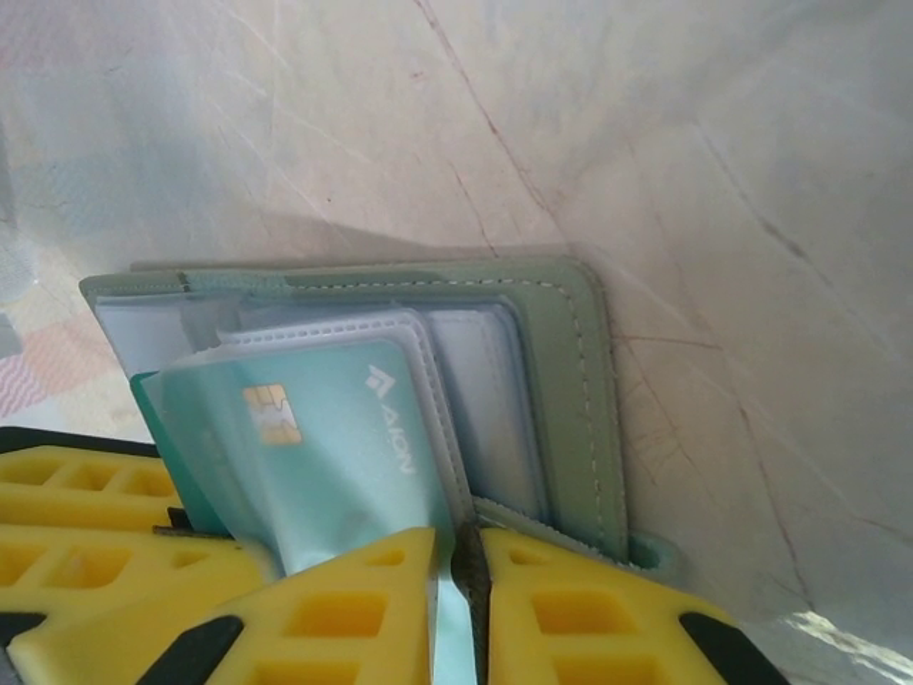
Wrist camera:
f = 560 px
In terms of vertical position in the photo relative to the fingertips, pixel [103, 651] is further down.
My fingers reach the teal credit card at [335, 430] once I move 2.0 cm left, 2.0 cm up and 0.7 cm forward.
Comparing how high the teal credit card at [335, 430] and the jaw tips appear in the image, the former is higher.
